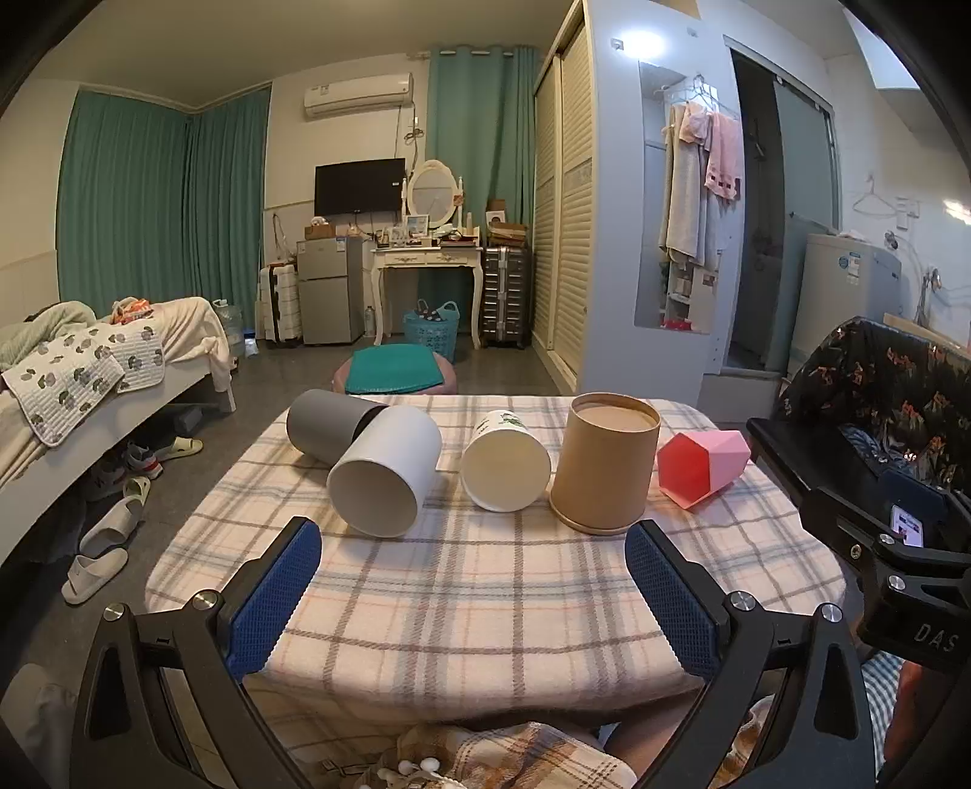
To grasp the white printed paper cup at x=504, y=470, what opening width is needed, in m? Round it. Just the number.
0.07
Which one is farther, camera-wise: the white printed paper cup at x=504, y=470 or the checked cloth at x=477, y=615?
white printed paper cup
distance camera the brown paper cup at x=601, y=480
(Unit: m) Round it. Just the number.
0.26
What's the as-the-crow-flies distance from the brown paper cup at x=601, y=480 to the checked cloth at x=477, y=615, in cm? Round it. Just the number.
13
